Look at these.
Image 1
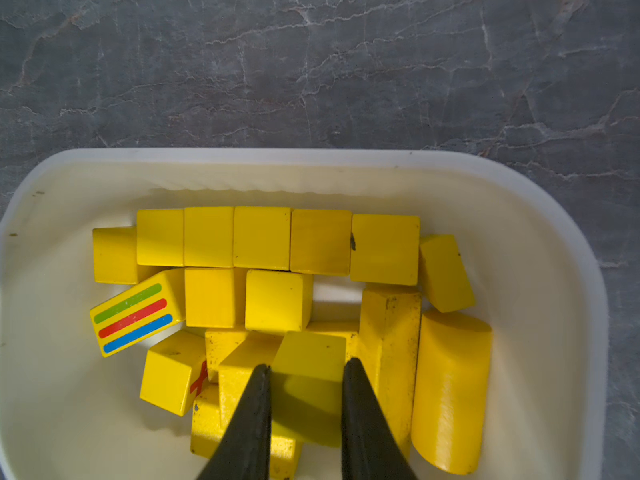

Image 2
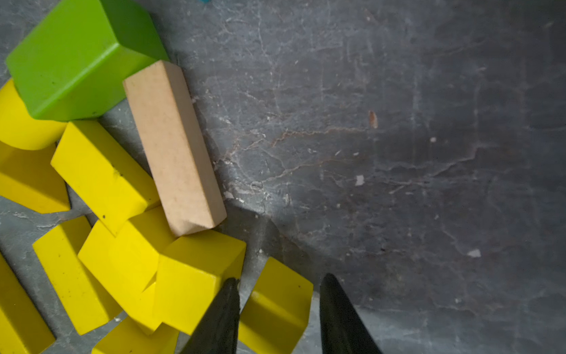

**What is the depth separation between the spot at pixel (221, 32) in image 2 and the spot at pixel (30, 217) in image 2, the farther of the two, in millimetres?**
Approximately 50 millimetres

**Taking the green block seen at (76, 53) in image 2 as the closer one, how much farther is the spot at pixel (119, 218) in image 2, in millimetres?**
Approximately 27 millimetres

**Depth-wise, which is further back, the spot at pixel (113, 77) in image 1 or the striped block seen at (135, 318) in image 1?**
The spot at pixel (113, 77) in image 1

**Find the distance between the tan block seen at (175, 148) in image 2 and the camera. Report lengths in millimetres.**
Approximately 105 millimetres

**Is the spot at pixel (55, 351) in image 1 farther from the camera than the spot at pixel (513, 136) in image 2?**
Yes

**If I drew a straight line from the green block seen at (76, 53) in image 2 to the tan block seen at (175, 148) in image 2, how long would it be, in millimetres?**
Approximately 52 millimetres

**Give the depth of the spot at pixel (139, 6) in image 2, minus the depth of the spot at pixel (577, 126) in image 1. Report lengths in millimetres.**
-43 millimetres

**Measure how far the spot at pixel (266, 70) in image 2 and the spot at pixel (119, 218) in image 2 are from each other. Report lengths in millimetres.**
Approximately 102 millimetres

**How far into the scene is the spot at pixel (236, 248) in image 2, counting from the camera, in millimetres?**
Approximately 113 millimetres

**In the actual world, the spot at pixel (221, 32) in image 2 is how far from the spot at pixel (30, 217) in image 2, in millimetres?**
Approximately 179 millimetres

